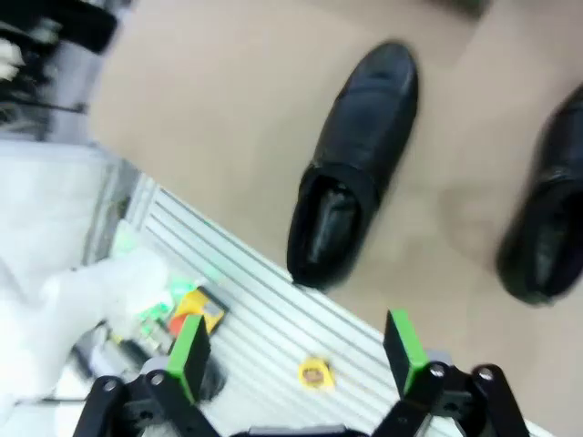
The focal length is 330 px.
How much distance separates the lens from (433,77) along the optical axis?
31.3cm

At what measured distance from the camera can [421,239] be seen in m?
0.340

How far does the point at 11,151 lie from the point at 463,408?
5.819ft

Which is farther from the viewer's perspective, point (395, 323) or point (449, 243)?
point (449, 243)

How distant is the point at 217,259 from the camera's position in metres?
0.600

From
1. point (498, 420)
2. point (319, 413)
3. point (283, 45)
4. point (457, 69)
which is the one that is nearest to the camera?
point (498, 420)

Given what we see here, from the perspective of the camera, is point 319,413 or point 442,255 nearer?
point 442,255

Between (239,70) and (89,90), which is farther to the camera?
(89,90)

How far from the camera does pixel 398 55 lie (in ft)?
0.969

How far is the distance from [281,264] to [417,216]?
17.0cm

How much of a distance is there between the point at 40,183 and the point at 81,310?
129.9 cm

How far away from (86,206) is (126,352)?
4.262ft

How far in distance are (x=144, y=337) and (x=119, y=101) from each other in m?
0.468

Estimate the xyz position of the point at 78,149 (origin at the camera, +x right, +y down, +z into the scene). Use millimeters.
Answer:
(-1196, -419, 1560)

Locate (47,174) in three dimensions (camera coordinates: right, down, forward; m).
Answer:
(-1.223, -0.250, 1.329)

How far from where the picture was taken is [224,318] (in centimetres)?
61.0

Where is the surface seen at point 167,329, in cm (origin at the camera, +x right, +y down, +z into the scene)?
(-25.0, 21.1, 61.1)

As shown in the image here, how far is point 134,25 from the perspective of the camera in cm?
45.0

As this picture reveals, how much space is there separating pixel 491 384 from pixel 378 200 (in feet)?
0.716

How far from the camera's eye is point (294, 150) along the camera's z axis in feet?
1.242

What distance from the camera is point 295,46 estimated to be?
1.187ft

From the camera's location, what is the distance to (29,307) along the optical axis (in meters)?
0.354

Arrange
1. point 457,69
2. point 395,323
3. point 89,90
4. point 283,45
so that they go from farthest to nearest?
1. point 89,90
2. point 283,45
3. point 457,69
4. point 395,323
